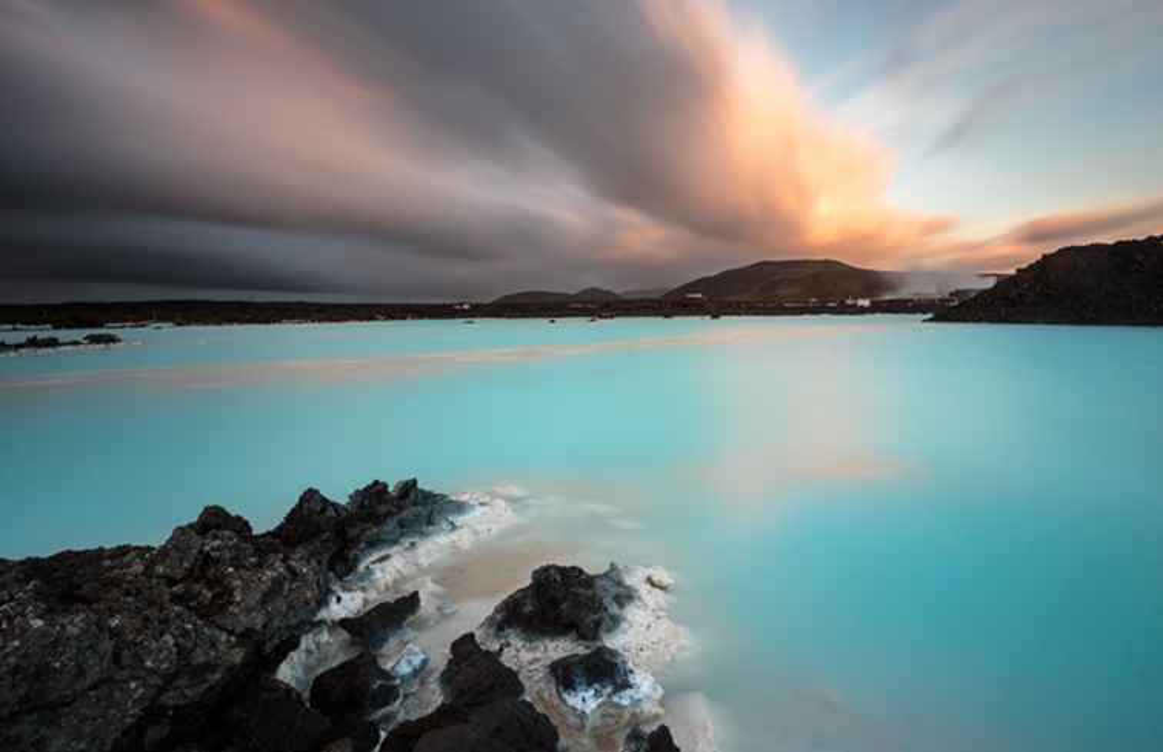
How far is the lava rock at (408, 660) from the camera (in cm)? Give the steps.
Edge pixels: (420, 647), (398, 679)
Physical size ≈ 21.3 cm
Size in pixels = √((420 − 398)² + (679 − 647)²) = 39 px
Focal length ≈ 550 px
Distance = focal length × physical size ÷ size in pixels = 550 × 21.3 ÷ 39 = 300.4 cm
